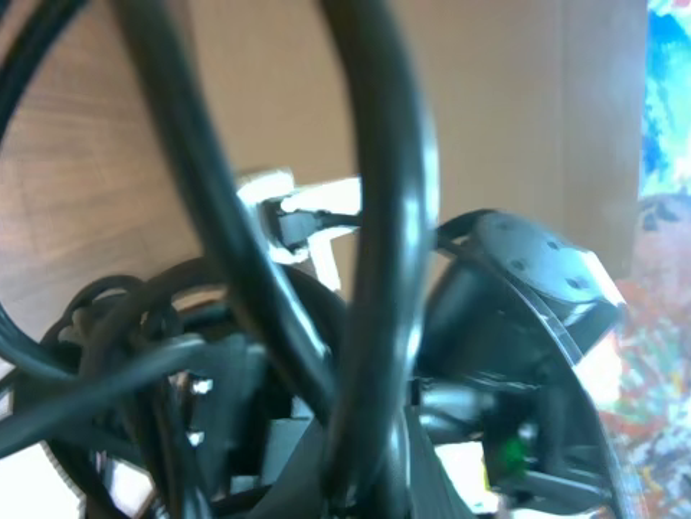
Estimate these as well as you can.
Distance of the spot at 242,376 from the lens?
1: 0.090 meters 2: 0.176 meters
2
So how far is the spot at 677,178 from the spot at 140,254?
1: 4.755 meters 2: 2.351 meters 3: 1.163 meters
2
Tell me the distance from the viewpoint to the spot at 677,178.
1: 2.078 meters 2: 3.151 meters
1
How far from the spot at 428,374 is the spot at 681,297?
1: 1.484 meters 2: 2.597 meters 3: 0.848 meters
2
